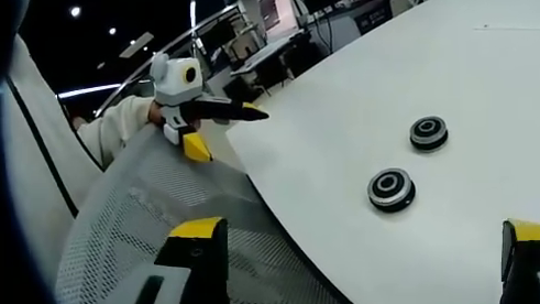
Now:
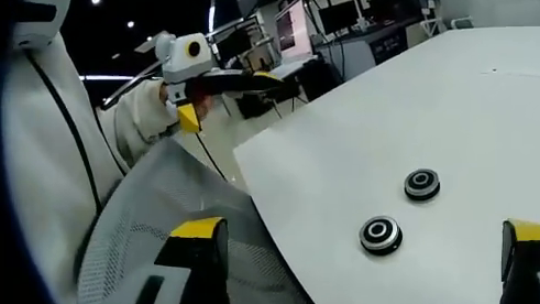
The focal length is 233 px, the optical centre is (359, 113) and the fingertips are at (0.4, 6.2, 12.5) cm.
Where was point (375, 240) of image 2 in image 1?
[386, 195]
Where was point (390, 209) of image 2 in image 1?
[398, 161]
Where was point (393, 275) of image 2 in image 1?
[405, 236]
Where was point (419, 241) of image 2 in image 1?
[430, 196]
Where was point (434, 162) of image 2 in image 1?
[438, 111]
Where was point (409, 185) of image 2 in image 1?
[415, 133]
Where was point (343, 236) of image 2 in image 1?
[351, 193]
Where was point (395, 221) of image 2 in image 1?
[406, 173]
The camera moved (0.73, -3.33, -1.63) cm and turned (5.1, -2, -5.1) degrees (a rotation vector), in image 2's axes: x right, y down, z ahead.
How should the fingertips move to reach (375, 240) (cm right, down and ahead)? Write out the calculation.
In image 1: (386, 195)
Lens distortion: too large to triangulate
Estimated depth ~ 20.6 cm
Right of the camera ~ 1.6 cm
Down from the camera ~ 12.5 cm
From the fingertips = (right, down, depth) - fingertips = (1.6, 12.5, 20.6) - (0.4, 6.2, 12.5) = (1.2, 6.3, 8.1) cm
Would the fingertips close on that exact spot? no
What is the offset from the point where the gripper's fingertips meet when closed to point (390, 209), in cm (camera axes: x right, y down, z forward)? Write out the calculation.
In image 1: (398, 161)
Lens distortion: too large to triangulate
Estimated depth ~ 26.1 cm
Right of the camera ~ 3.7 cm
Down from the camera ~ 11.5 cm
From the fingertips = (right, down, depth) - fingertips = (3.7, 11.5, 26.1) - (0.4, 6.2, 12.5) = (3.3, 5.3, 13.6) cm
Would the fingertips close on that exact spot? no
